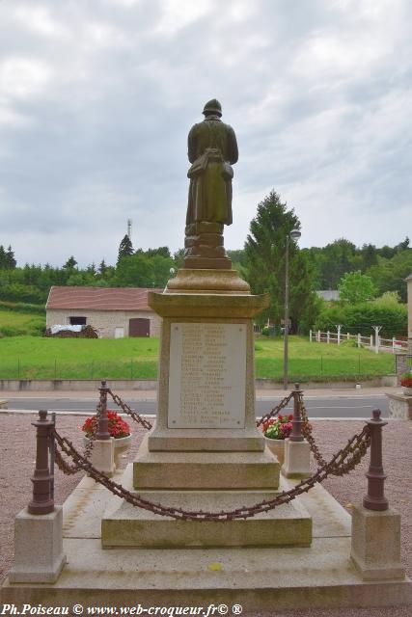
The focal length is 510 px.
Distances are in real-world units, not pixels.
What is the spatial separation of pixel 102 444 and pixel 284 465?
2816mm

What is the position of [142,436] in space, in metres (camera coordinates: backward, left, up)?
(-12.28, 1.52, -3.06)

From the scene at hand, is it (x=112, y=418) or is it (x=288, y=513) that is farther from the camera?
(x=112, y=418)

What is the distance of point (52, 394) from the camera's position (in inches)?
944

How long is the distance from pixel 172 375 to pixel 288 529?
1.98m

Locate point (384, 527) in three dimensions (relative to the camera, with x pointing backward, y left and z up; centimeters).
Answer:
(-458, -159, -196)

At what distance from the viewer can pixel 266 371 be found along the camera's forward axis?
28906 millimetres

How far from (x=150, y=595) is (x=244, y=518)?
110 cm

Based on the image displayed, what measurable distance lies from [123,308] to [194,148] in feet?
148

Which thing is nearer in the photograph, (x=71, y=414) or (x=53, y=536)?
(x=53, y=536)

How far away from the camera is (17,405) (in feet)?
65.1

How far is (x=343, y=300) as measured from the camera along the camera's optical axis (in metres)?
67.7

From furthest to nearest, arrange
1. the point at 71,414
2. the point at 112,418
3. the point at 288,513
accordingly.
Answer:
the point at 71,414
the point at 112,418
the point at 288,513

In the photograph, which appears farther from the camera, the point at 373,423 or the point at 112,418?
the point at 112,418

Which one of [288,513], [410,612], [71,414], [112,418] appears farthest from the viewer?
[71,414]

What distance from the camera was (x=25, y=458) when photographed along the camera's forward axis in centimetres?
962

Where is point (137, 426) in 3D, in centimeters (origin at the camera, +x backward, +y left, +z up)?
(-1361, 182, -313)

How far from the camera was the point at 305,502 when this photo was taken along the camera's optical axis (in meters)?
6.46

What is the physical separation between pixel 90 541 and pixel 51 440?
1146 millimetres

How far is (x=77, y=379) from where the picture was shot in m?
26.0

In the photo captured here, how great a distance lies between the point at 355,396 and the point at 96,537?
19759 millimetres

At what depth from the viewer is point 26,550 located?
4391 mm

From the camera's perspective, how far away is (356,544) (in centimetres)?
472
